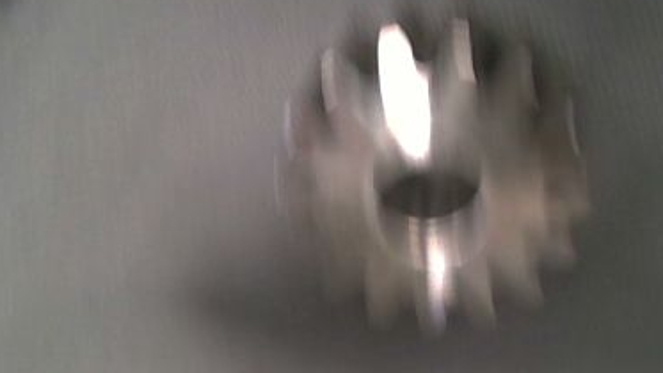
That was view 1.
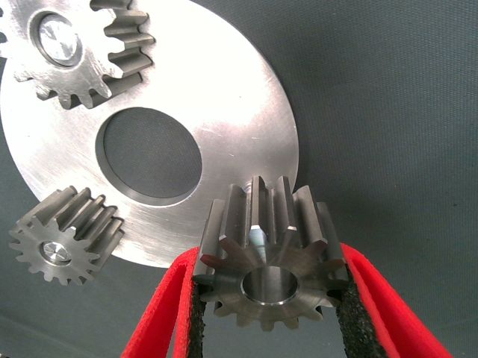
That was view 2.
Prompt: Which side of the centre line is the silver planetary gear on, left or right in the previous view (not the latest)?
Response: right

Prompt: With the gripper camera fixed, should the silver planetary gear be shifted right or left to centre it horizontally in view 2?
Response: right

